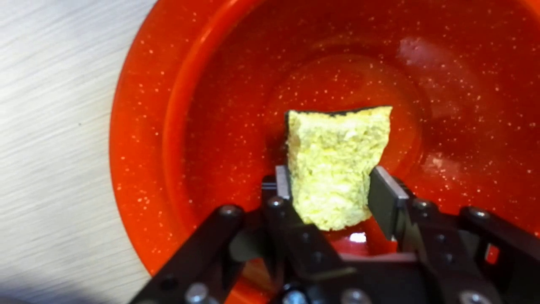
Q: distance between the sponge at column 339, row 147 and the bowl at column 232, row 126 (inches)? 2.3
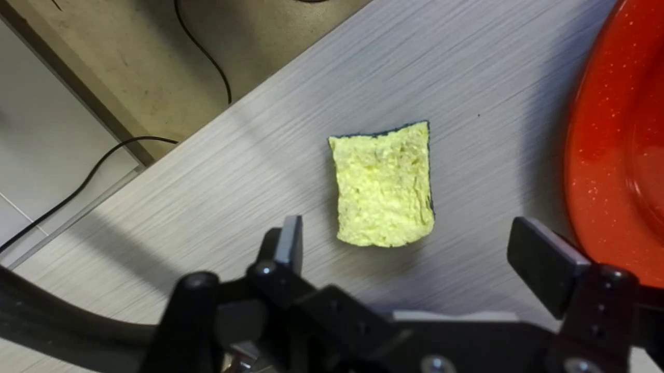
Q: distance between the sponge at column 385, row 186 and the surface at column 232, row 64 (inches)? 39.9
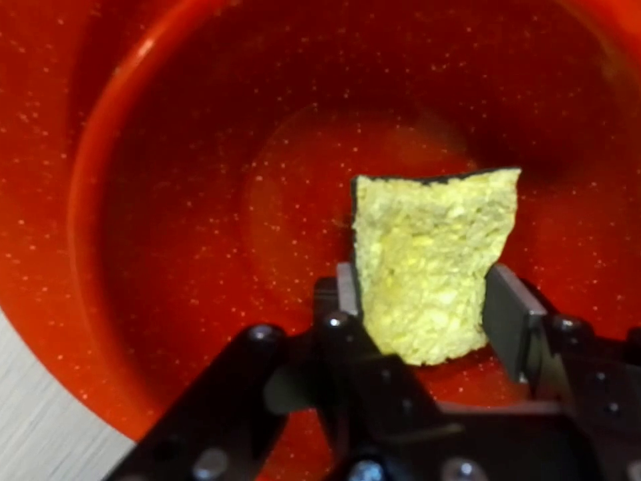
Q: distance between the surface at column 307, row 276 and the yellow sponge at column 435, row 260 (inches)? 2.1
